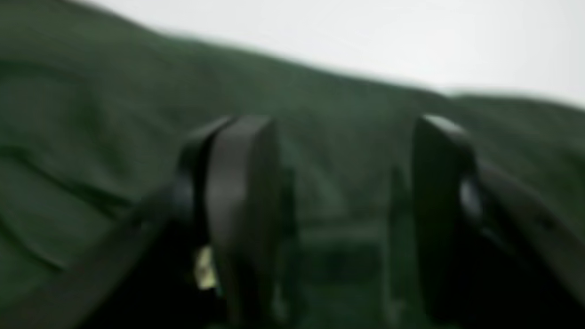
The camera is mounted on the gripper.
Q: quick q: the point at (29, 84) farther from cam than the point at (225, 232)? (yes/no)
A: Yes
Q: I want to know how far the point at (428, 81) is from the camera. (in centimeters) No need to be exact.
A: 20 cm from the camera.
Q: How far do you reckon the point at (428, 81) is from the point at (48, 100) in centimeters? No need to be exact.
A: Close to 14 cm.
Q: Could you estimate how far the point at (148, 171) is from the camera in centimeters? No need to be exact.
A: It's roughly 19 cm from the lens.
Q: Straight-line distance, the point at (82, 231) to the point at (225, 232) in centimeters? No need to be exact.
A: Around 13 cm, point to point.
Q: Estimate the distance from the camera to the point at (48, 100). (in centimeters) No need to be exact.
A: It's roughly 20 cm from the lens.
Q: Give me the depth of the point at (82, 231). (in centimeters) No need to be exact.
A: Roughly 20 cm.
